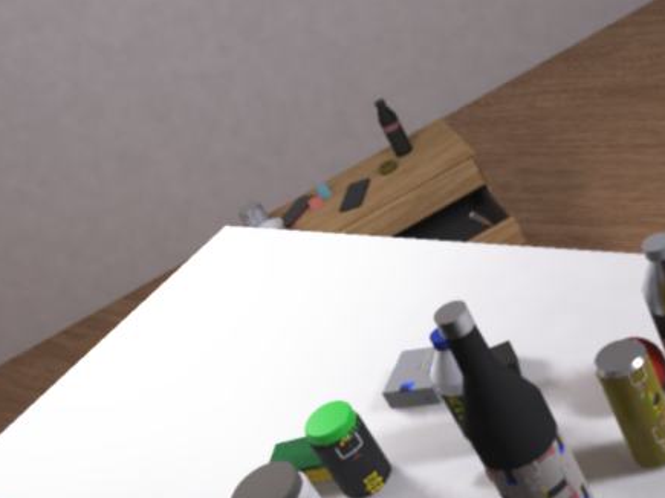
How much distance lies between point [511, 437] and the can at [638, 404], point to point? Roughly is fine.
0.17 meters
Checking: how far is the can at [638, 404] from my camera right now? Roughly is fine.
0.97 meters
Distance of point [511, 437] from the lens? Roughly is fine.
0.88 meters
